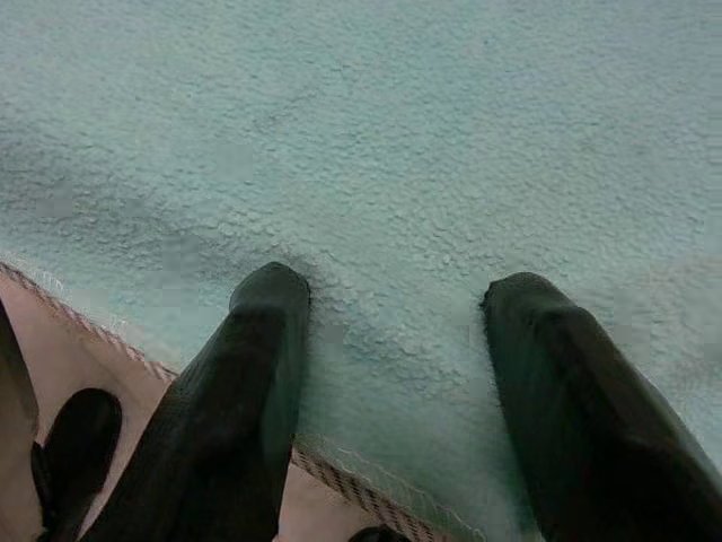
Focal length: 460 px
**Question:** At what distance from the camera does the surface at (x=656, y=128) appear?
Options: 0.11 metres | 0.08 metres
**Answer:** 0.11 metres

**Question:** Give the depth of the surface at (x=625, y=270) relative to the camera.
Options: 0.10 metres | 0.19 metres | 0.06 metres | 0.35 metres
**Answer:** 0.10 metres

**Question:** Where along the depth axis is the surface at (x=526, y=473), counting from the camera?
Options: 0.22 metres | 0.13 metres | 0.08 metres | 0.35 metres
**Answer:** 0.08 metres

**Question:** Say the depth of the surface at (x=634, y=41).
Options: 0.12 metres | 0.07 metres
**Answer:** 0.12 metres

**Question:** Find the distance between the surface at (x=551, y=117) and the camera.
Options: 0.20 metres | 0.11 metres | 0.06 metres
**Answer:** 0.11 metres

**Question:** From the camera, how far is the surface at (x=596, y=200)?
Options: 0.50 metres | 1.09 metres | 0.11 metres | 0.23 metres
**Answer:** 0.11 metres

